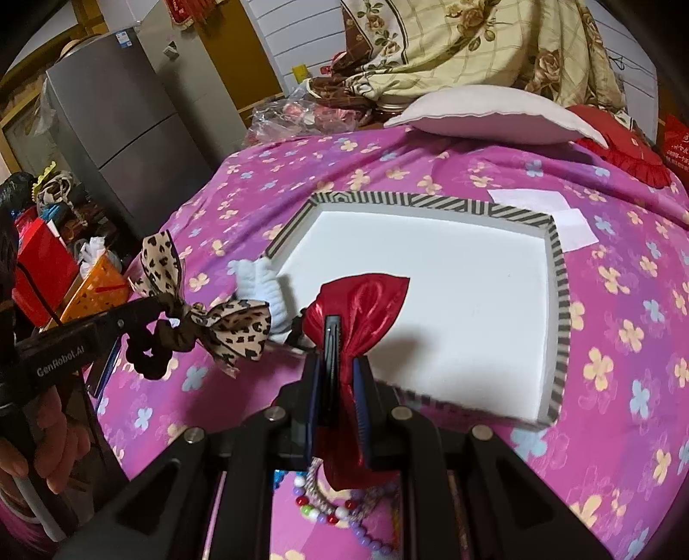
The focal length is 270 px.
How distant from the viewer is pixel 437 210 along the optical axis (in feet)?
0.97

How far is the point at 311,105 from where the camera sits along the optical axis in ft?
2.46

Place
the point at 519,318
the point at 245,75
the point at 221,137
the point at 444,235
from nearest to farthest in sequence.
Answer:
the point at 519,318 < the point at 444,235 < the point at 245,75 < the point at 221,137

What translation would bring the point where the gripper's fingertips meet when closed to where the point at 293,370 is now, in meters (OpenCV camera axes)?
(-0.039, 0.037, 0.120)

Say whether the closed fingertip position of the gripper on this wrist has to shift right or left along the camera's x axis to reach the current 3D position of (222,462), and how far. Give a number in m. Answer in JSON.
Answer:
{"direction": "left", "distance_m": 0.033}

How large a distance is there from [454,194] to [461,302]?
0.636 ft

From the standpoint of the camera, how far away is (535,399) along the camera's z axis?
0.505 ft

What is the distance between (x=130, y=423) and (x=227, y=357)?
0.26 m

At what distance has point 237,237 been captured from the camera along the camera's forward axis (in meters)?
0.41

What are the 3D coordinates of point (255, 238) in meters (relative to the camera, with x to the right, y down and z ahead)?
(-0.129, -0.095, 0.420)

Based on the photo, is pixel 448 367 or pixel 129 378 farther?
pixel 129 378

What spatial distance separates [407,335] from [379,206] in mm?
189

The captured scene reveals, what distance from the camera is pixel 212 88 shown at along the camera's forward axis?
109.2 cm

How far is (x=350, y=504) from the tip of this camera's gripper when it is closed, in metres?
0.11

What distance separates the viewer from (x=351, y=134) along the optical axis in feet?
2.03

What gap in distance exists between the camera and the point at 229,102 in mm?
1166

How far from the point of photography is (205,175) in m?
1.31

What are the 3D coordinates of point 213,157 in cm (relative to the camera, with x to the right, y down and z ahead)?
(-81.2, -93.7, 149.3)

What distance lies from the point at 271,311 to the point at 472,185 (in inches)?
13.39

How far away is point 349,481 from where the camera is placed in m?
0.10

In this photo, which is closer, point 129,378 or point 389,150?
point 129,378

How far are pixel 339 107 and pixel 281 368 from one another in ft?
2.71

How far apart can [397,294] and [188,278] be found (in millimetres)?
390

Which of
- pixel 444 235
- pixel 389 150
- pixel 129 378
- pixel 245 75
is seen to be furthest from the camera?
pixel 245 75

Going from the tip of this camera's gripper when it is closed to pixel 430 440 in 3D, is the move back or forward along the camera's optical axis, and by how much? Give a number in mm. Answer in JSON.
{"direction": "back", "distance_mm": 70}

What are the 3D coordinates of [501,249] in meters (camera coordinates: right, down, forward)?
(0.190, -0.051, 0.250)

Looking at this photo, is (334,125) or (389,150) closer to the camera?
(389,150)
